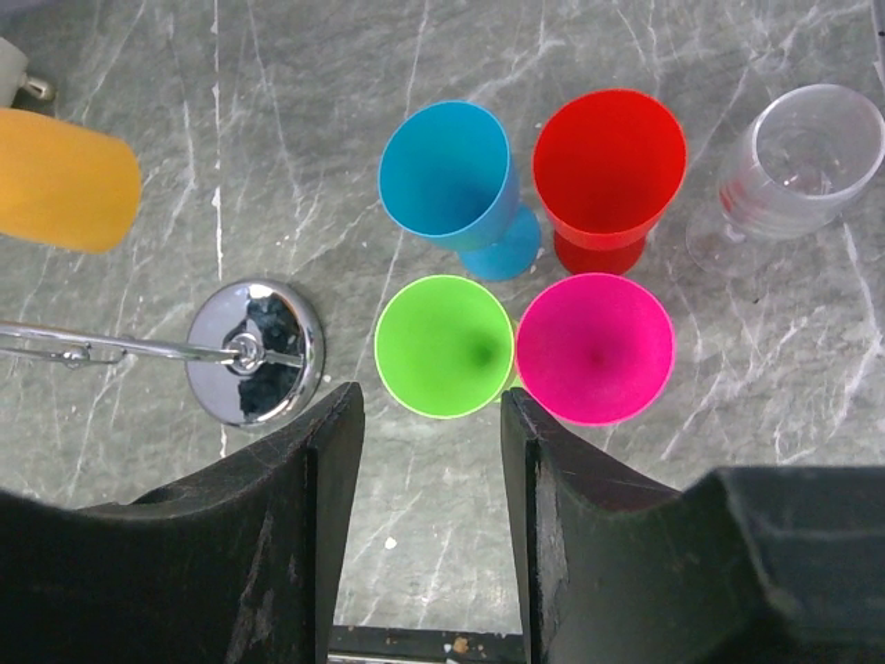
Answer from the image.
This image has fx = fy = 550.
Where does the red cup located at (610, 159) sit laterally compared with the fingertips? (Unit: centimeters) 10 centimeters to the right, roughly.
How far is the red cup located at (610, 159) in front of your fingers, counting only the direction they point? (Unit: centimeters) 23 centimeters or so.
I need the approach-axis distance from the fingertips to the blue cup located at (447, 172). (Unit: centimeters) About 25 centimeters, forward only.
